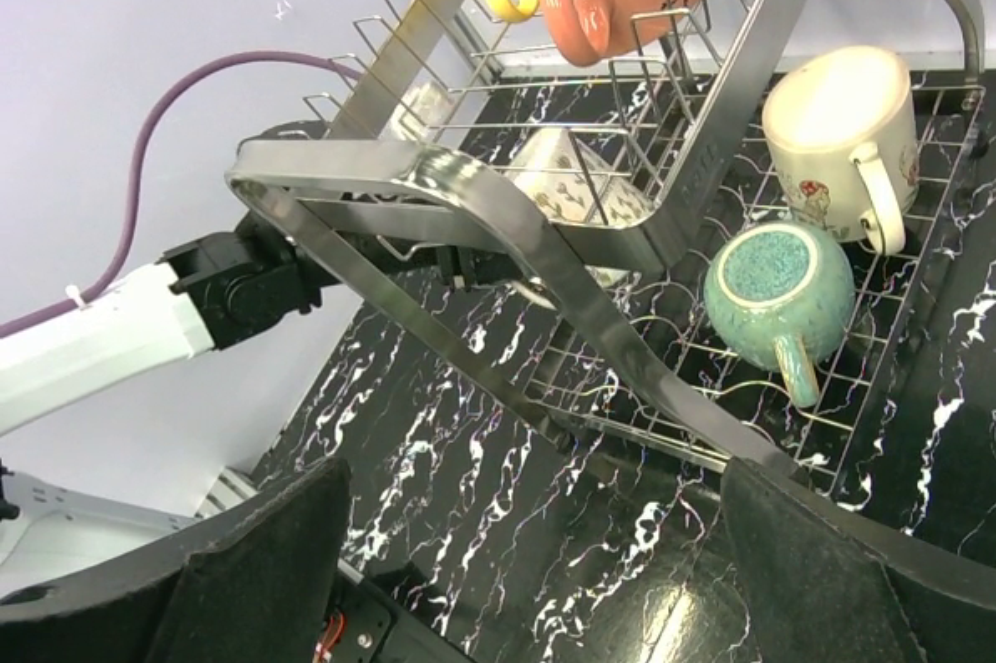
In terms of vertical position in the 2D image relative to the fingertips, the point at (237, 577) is further down.
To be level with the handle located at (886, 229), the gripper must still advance 301 millimetres.
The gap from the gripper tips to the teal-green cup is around 363 millimetres.
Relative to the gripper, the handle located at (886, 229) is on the right.
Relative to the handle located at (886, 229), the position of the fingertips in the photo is lower.
